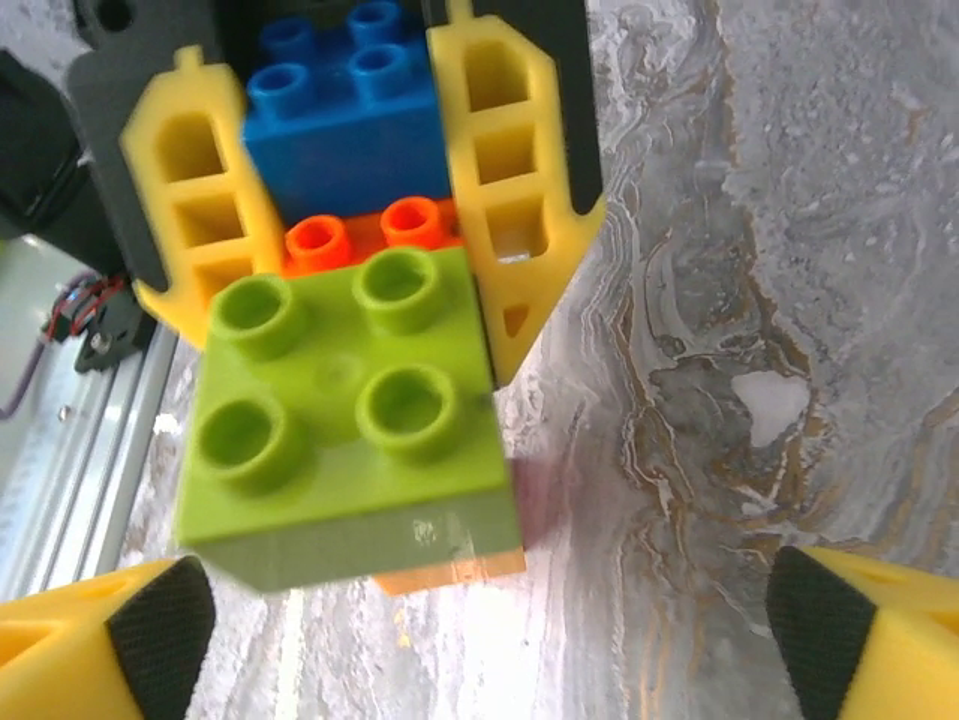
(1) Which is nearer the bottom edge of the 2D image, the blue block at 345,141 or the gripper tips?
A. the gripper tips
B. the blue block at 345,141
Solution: A. the gripper tips
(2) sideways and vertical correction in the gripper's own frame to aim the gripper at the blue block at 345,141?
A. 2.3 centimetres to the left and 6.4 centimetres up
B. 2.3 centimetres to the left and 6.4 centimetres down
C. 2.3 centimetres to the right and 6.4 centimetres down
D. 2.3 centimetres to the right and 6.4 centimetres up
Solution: A. 2.3 centimetres to the left and 6.4 centimetres up
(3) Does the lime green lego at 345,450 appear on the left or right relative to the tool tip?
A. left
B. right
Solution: A. left
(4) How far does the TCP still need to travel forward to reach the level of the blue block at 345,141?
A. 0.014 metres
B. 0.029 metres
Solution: B. 0.029 metres
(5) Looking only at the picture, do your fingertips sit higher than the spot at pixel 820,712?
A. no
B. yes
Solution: B. yes
